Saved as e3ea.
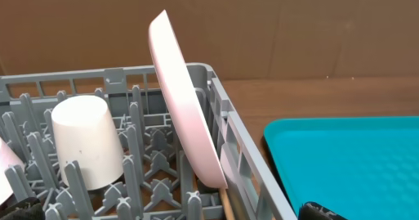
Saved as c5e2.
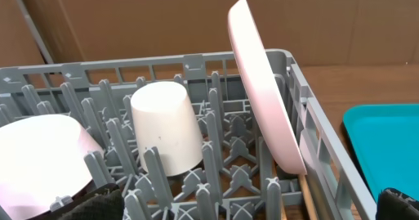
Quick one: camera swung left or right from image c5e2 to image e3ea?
right
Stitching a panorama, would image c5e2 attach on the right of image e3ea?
no
